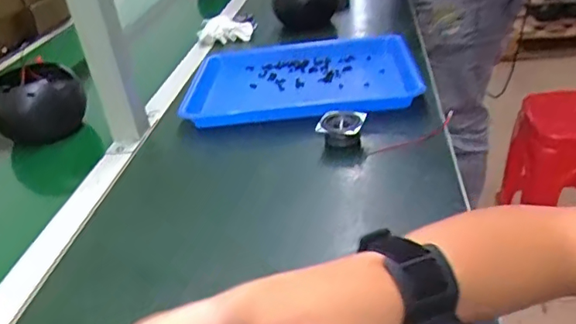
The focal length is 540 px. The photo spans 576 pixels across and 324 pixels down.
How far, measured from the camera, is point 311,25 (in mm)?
1061

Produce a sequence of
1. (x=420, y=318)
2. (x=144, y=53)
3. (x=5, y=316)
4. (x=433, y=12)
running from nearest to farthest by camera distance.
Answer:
(x=420, y=318) < (x=5, y=316) < (x=433, y=12) < (x=144, y=53)

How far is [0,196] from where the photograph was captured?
3.699ft

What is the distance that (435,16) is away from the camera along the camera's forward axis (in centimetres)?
118.5

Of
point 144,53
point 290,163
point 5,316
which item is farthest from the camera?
point 144,53

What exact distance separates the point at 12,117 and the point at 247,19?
0.495m

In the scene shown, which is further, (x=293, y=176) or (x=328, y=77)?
(x=328, y=77)

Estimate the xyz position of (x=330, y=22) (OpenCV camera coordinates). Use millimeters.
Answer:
(86, -277, 1070)

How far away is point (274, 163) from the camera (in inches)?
27.22

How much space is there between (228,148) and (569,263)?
496 mm

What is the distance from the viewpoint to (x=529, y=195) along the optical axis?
173.7 centimetres

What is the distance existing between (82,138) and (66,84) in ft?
0.282

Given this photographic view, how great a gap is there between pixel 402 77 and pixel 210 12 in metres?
0.808

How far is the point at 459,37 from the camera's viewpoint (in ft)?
3.927

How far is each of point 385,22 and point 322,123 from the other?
79.6cm

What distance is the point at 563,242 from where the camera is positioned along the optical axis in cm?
29.4

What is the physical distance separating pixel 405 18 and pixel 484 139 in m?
0.391

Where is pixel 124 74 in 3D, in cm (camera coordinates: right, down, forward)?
(-20.9, -11.1, 68.4)

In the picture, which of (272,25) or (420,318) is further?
(272,25)

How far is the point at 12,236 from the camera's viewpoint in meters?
1.105

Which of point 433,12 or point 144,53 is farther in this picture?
point 144,53

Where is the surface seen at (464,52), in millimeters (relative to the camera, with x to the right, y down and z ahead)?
(421, -262, 1281)

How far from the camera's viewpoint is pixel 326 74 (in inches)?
32.58
